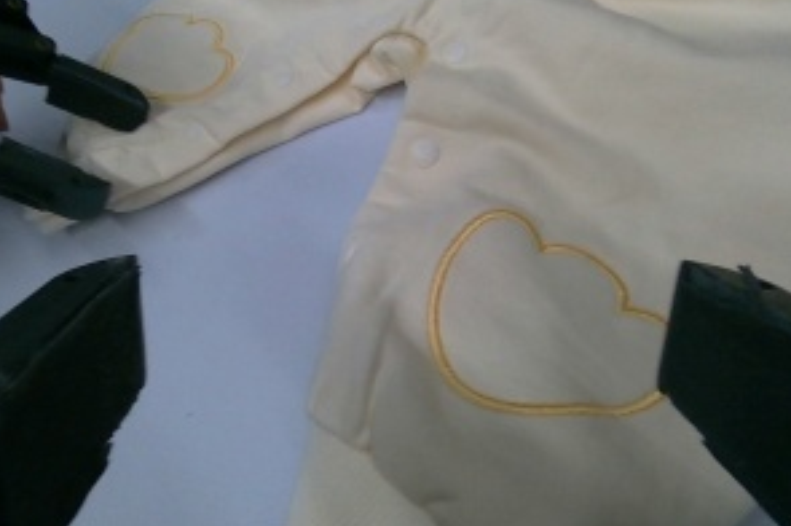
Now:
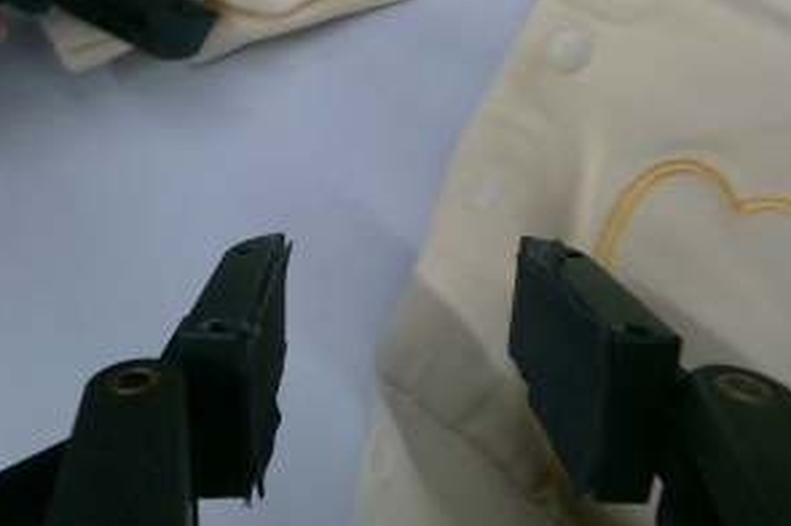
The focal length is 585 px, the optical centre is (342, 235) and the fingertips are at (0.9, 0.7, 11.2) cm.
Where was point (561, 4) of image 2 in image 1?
[415, 120]
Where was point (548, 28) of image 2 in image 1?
[407, 138]
